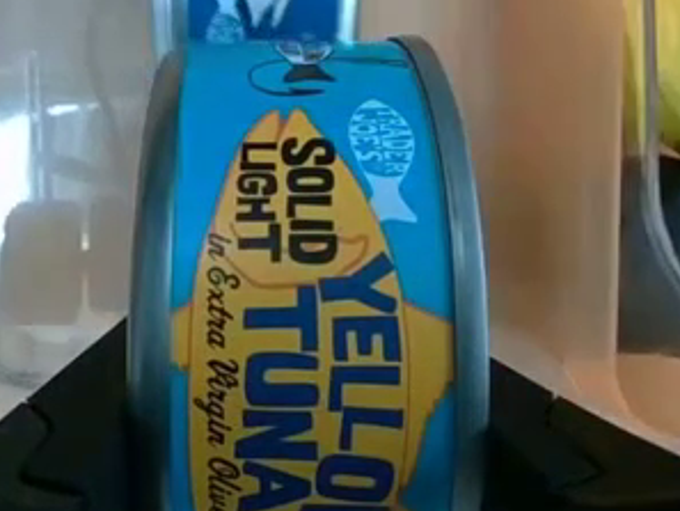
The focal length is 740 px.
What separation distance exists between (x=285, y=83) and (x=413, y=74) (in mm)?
15

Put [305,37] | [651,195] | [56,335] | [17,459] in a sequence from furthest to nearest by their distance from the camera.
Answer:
[56,335], [651,195], [305,37], [17,459]

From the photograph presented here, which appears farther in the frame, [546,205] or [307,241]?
[546,205]

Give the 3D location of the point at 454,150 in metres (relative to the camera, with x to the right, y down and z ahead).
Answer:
(0.011, -0.011, 0.079)

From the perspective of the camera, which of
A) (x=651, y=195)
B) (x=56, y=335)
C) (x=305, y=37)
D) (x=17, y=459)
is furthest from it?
(x=56, y=335)

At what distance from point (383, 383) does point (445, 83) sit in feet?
0.116

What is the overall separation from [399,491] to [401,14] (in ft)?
0.566

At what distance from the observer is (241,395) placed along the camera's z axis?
70 mm

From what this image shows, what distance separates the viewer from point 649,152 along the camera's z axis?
180mm

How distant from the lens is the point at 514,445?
7.0 cm

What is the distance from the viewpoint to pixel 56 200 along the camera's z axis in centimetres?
20.2

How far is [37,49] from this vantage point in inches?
7.75

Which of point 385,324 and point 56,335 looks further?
point 56,335

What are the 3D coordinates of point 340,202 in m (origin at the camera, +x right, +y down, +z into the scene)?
(0.000, -0.005, 0.074)

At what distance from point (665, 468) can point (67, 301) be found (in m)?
0.174

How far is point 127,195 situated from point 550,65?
121 mm

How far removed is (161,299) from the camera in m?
0.070

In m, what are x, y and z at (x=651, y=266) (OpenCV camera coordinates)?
(0.071, 0.002, 0.187)

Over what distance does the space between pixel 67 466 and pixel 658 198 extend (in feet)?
0.523

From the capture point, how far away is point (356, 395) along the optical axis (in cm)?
7.1

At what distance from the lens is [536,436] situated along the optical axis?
2.81 inches

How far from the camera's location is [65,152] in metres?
0.202

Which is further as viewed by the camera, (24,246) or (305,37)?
(24,246)
